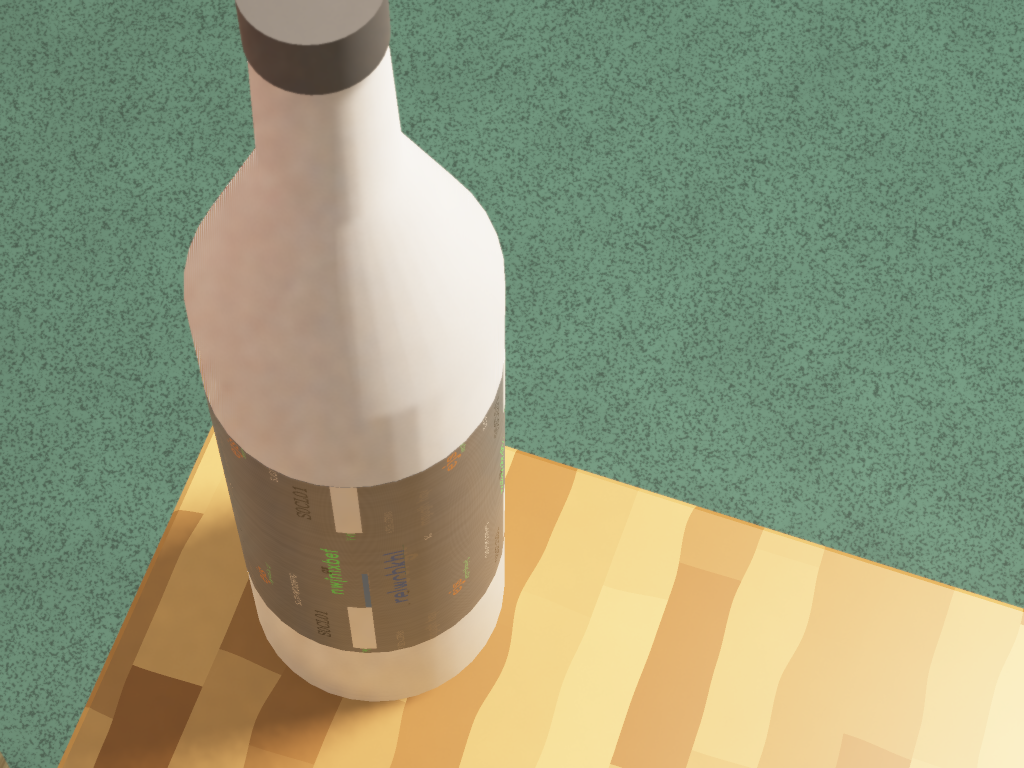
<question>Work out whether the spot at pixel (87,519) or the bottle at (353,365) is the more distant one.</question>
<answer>The spot at pixel (87,519) is deeper.</answer>
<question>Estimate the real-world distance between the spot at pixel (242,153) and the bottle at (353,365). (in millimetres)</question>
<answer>Around 1074 mm.</answer>
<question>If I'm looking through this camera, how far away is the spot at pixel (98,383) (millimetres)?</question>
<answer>1521 mm from the camera.</answer>
